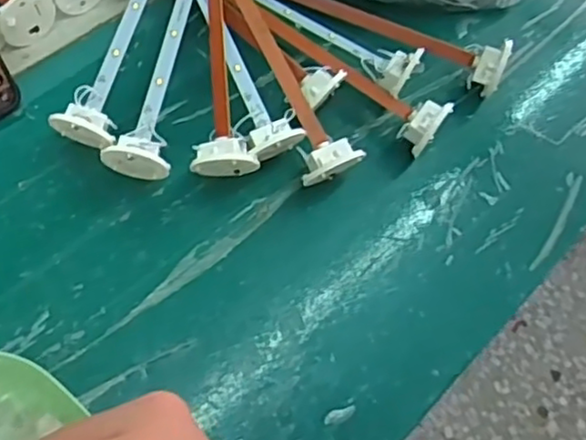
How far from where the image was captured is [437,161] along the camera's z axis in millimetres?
432

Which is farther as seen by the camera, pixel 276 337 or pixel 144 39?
pixel 144 39

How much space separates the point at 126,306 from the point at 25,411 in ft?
0.23

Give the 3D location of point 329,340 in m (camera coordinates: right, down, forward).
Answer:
(0.018, 0.062, 0.375)

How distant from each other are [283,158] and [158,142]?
0.261 ft

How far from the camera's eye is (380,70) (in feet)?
1.41

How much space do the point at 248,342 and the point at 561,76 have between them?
28.9 cm

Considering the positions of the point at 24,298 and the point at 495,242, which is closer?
the point at 24,298

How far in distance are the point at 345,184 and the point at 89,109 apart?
6.32 inches

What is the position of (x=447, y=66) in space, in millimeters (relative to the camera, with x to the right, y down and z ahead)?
(104, -106, 464)

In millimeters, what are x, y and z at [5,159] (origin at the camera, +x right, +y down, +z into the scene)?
(-169, -34, 373)

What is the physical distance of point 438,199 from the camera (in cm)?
42.3

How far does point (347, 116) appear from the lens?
439mm

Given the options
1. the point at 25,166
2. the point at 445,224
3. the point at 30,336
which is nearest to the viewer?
the point at 30,336

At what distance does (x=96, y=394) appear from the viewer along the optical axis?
0.33 metres

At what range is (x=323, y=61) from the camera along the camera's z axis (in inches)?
16.71

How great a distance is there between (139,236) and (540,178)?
0.25 m

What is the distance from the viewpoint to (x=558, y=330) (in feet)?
4.18

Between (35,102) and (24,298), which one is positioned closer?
(24,298)

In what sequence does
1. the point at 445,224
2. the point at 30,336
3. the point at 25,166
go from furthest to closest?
1. the point at 445,224
2. the point at 25,166
3. the point at 30,336

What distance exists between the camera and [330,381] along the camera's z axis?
1.203 ft

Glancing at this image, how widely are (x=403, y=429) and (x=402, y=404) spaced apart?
12 millimetres

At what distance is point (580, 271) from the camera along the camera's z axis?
1.33m
